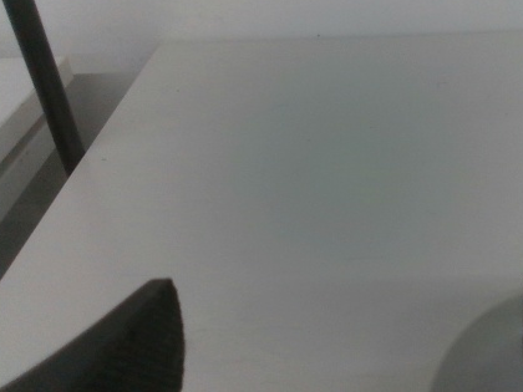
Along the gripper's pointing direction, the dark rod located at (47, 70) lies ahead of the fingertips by 31.6 cm.
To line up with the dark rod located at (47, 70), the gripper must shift left.
